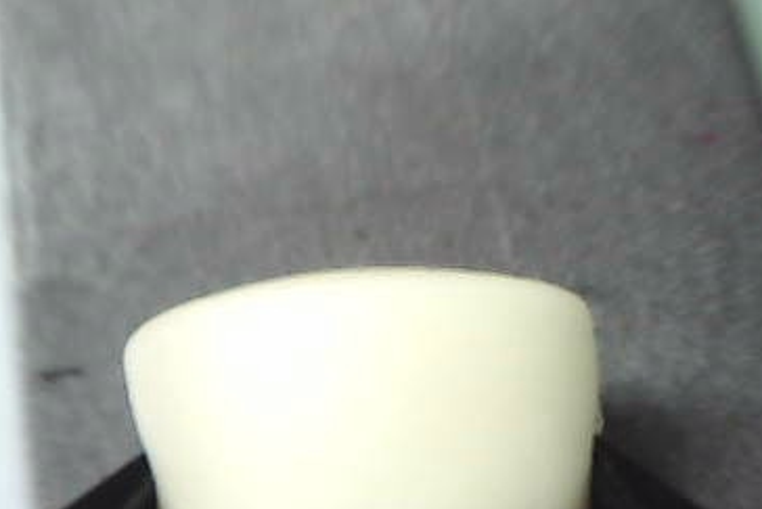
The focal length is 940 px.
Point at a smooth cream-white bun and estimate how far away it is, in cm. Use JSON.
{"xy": [365, 434], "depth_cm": 9.4}
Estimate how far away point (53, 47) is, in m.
0.207
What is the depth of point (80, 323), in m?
0.187
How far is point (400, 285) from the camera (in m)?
0.097
